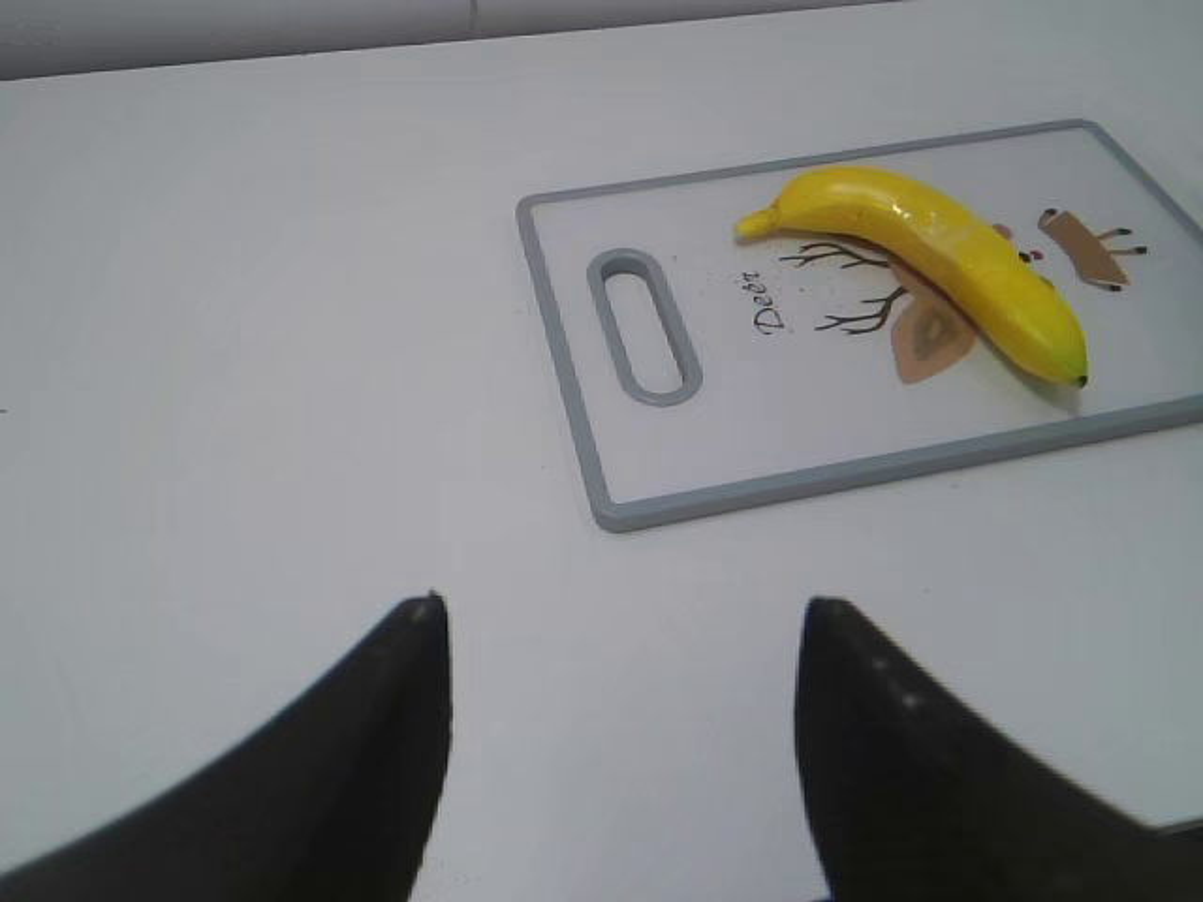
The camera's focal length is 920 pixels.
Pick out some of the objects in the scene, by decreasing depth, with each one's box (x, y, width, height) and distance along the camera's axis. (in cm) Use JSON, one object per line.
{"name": "white cutting board", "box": [519, 120, 684, 410], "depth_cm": 43.0}
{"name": "yellow banana", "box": [737, 167, 351, 220], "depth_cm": 42.8}

